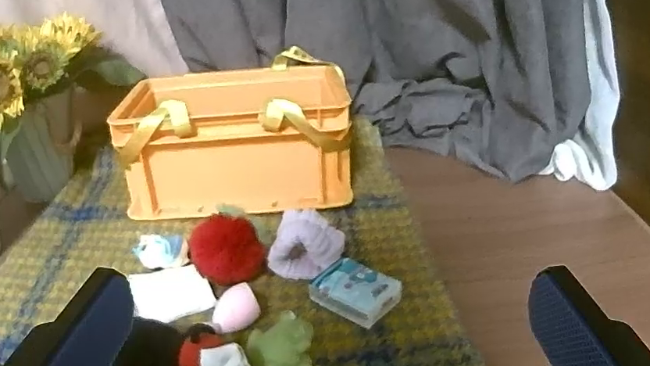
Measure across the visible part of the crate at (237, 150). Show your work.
Actual size ≈ 28.9 cm
Opposite edges: (110, 142), (352, 126)
Apparent size = sqrt((352 - 110)^2 + (142 - 126)^2) = 243 px
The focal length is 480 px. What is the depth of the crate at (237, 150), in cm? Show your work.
Distance = focal length * actual size / apparent size = 480 * 28.9 / 243 = 57.1 cm
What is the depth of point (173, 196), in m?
0.579
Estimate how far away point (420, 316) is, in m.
0.415
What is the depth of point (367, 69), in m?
0.790
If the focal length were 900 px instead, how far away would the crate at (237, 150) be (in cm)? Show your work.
Distance = focal length * actual size / apparent size = 900 * 28.9 / 243 = 107.0 cm
